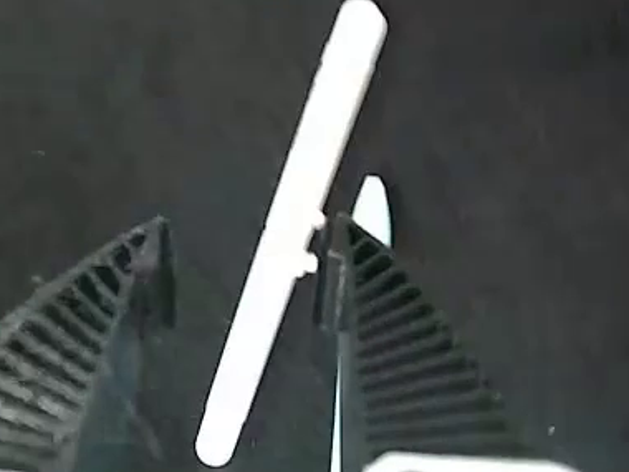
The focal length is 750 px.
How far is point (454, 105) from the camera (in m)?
0.22
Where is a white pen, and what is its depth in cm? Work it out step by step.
Position in the image: (302, 219)
Opposite edges: (217, 466), (371, 1)
Size in pixels = √((371 - 217)² + (466 - 1)²) = 490 px
Physical size ≈ 15.1 cm
Depth = focal length × physical size / size in pixels = 750 × 15.1 / 490 = 23.1 cm
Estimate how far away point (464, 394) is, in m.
0.09
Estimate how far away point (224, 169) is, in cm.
23.7
